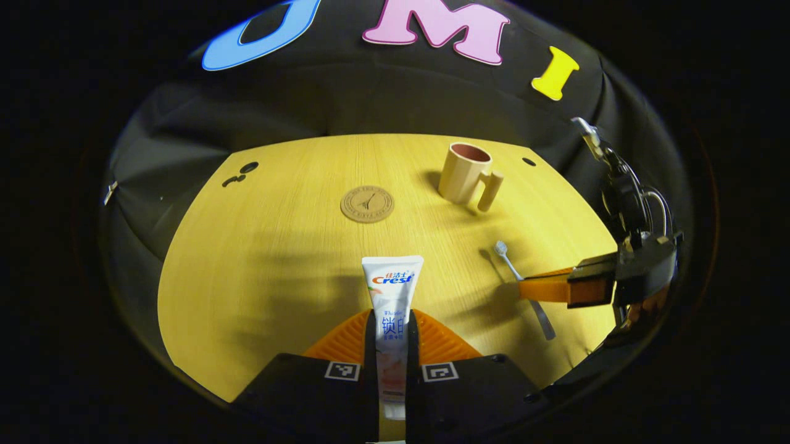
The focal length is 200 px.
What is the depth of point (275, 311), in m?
0.189
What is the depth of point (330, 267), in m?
0.240
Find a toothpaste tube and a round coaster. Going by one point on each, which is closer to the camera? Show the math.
Toothpaste tube: at (391, 308), depth ≈ 13.0 cm
Round coaster: at (366, 204), depth ≈ 31.8 cm
Compare the depths: 13.0 < 31.8
Closer to the camera: toothpaste tube
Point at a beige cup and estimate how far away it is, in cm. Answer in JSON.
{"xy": [463, 174], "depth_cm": 29.1}
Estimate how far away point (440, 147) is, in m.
0.489
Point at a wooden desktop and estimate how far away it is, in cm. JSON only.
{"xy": [278, 259], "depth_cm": 23.7}
